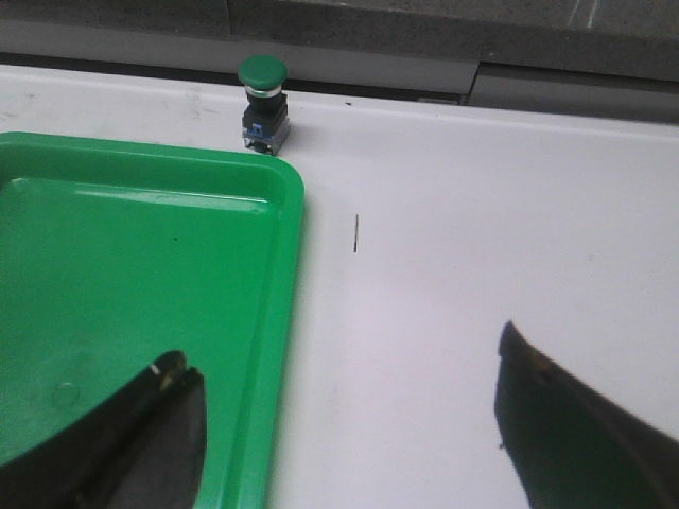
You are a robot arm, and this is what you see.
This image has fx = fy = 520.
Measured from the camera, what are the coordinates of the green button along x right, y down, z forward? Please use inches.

(-2.2, -5.2, 15.9)

